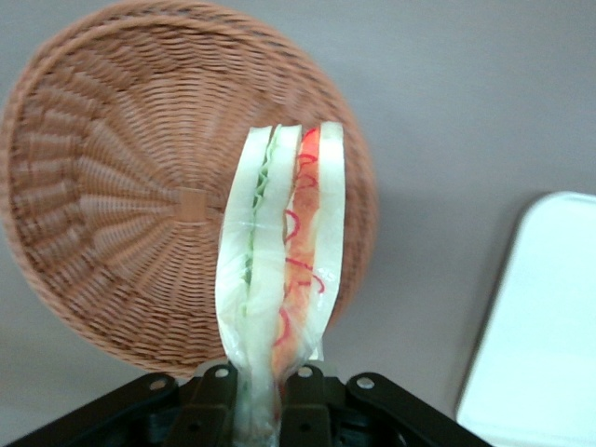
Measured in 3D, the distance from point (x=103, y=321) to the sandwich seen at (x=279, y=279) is 25.5 centimeters.
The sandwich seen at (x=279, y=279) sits 13.3 centimeters from the camera.
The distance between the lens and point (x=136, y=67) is 27.6 centimeters.
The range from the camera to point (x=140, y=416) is 10.1 centimeters.
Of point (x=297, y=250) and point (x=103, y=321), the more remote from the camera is point (x=103, y=321).
